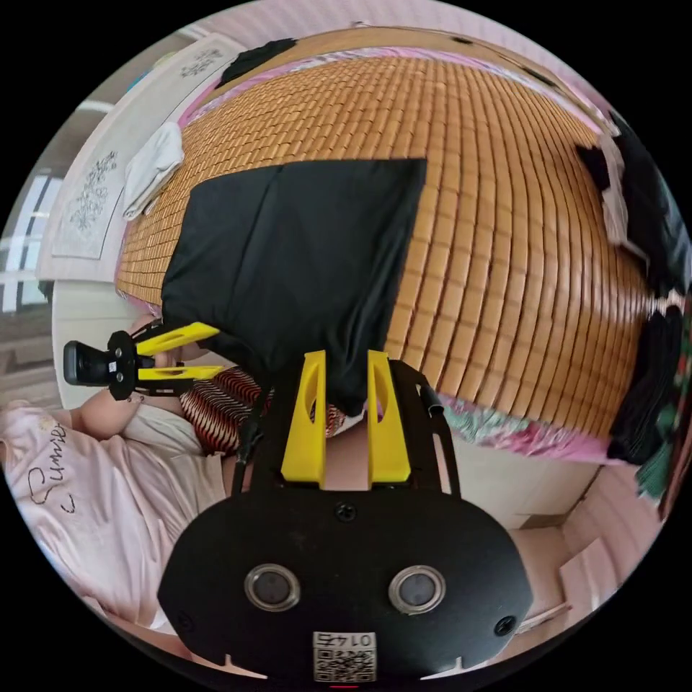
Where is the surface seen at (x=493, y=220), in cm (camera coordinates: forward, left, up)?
(16.7, -17.4, 15.2)

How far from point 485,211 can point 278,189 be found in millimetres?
280

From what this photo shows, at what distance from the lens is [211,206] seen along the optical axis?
270mm

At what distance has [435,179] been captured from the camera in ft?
0.582

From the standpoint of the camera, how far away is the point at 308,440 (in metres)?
0.068

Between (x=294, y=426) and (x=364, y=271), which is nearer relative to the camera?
(x=294, y=426)

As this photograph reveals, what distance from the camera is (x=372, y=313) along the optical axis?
0.211m

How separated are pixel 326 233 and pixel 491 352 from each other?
23.6 centimetres

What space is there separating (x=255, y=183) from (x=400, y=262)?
272mm

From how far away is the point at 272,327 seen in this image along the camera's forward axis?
251mm

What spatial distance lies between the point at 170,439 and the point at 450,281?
1.726 feet

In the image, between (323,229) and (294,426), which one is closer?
(294,426)

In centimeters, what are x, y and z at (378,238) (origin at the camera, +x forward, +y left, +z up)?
(20.0, -3.8, 12.4)

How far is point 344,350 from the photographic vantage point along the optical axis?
0.218 m

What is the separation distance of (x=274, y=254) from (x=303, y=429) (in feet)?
0.797

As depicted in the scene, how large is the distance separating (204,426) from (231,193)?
44.1 centimetres

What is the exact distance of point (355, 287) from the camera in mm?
213

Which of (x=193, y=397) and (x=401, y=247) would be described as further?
(x=193, y=397)

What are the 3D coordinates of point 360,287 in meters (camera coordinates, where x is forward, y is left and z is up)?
(0.211, -0.018, 0.068)

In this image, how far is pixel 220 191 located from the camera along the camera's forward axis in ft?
0.852

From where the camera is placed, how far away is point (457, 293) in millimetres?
193

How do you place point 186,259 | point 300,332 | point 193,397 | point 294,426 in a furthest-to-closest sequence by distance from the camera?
point 193,397 > point 186,259 > point 300,332 > point 294,426

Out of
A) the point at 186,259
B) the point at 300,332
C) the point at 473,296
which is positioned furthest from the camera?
the point at 186,259
